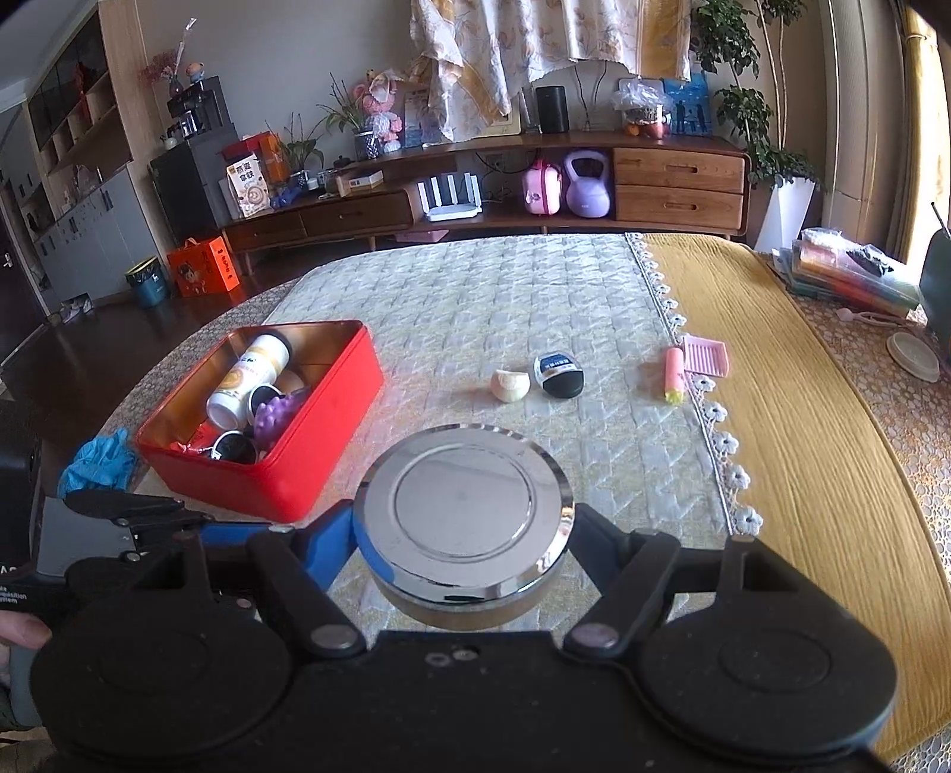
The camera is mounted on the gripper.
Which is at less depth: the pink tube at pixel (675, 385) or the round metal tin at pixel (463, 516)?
The round metal tin
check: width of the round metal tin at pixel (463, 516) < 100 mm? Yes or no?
Yes
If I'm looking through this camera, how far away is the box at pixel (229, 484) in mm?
Roughly 284 mm
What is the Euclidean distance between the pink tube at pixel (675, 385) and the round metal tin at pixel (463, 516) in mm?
Roughly 278 mm
